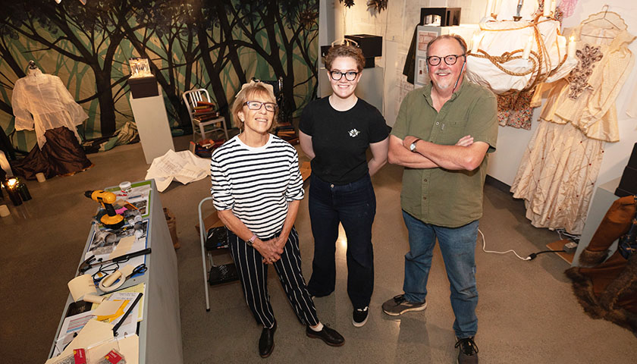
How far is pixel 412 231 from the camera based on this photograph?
211 cm

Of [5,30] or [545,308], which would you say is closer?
[545,308]

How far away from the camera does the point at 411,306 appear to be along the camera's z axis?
8.12 ft

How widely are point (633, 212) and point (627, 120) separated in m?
0.82

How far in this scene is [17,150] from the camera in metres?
5.49

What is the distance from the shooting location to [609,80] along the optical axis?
2.62 meters

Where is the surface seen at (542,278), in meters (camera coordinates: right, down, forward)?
(1.69, 0.73, 2.75)

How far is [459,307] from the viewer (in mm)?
2037

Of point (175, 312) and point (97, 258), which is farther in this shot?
point (175, 312)

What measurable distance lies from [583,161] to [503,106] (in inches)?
35.7

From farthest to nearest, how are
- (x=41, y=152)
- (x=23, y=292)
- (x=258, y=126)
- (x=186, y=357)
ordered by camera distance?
(x=41, y=152) → (x=23, y=292) → (x=186, y=357) → (x=258, y=126)

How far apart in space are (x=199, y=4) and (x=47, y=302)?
15.8ft

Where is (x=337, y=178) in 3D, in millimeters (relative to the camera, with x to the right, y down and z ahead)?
(98, -18, 1916)

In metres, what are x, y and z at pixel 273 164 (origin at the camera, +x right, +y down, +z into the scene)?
(-0.21, -0.08, 1.73)

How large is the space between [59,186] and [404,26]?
4919 mm

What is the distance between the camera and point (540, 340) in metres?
2.26

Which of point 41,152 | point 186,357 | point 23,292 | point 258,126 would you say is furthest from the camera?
point 41,152

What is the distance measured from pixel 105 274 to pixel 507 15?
9.99 feet

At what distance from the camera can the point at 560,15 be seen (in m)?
2.93

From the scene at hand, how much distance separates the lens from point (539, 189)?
10.7 feet

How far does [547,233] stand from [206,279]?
2945mm

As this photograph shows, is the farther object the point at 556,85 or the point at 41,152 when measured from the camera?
the point at 41,152

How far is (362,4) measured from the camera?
5.54 meters
